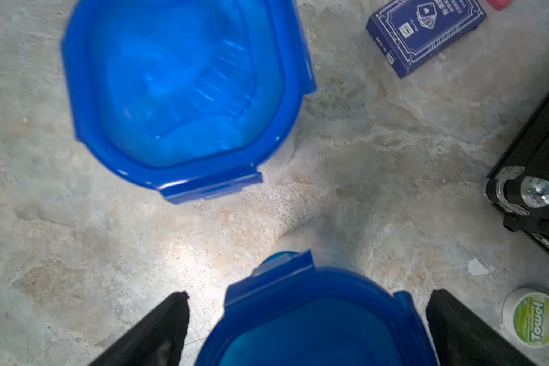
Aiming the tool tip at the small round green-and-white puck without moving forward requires 20.4 cm to the right and 12.5 cm down.
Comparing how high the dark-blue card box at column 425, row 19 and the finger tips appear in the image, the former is higher.
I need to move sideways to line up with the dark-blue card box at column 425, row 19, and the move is 10.8 cm to the right.
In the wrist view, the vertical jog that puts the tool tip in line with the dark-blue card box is 9.9 cm up.
